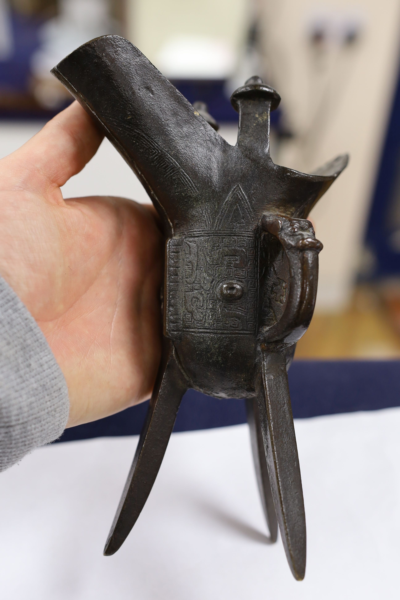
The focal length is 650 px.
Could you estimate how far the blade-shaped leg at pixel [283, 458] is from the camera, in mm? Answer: Roughly 256 mm.
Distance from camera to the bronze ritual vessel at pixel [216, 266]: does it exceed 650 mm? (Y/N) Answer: N.
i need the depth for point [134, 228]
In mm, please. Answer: Roughly 332 mm.
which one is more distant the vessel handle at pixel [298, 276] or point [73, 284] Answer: Point [73, 284].
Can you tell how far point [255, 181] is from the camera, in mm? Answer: Roughly 267 mm.
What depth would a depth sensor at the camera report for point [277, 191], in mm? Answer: Roughly 267 mm.
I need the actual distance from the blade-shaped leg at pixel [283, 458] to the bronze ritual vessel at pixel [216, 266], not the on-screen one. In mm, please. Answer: Roughly 81 mm.
